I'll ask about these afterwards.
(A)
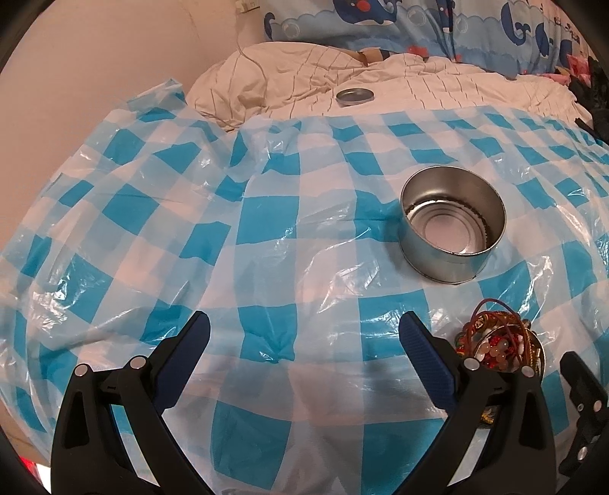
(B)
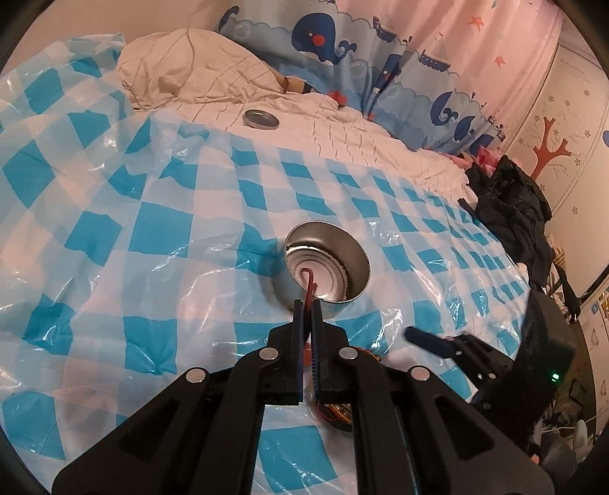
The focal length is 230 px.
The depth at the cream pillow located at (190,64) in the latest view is 19 in.
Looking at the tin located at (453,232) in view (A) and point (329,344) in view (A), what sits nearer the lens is point (329,344) in view (A).
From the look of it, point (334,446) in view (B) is 6 in from the camera.
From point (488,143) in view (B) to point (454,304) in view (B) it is 57 in.
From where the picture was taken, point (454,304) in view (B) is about 13 in away.
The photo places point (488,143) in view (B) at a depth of 42 in.
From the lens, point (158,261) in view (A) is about 8 in away.
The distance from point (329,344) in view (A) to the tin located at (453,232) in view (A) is 6 in.
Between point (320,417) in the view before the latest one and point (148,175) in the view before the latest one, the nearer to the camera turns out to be point (320,417) in the view before the latest one.
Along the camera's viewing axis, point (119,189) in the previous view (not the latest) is 8 in out.
